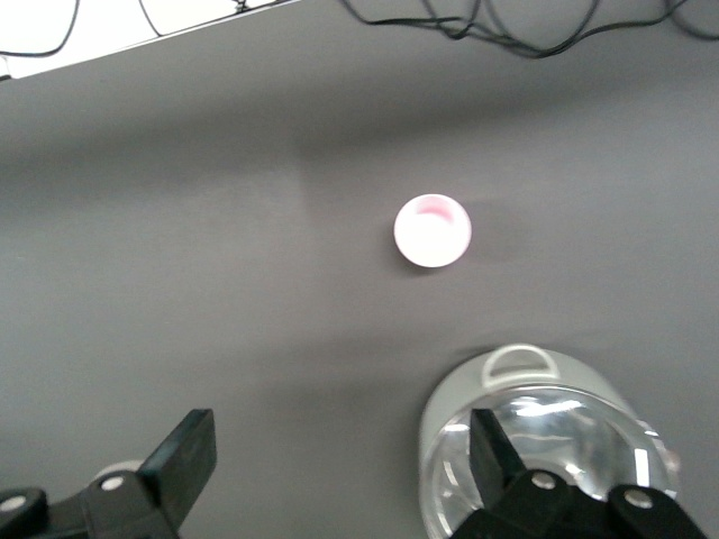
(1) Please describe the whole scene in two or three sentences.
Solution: A plain grey surface fills most of the view, with a small round white and pinkish object resting near the middle. Black gripper fingers enter from the bottom, and the right one overlaps a rounded pale object with a loop-shaped handle and a shiny, reflective interior or cover. Dark cables run along the top, and a bright white area occupies the upper left corner.
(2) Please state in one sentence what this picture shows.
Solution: The picture shows a grey surface with a small round white and pinkish object, a rounded pale container with a shiny interior or cover, dark cables, and black gripper fingers at the lower edge.
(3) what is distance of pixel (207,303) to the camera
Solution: 60.4 centimeters or so.
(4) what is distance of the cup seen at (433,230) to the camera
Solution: I'd estimate 52.2 centimeters.
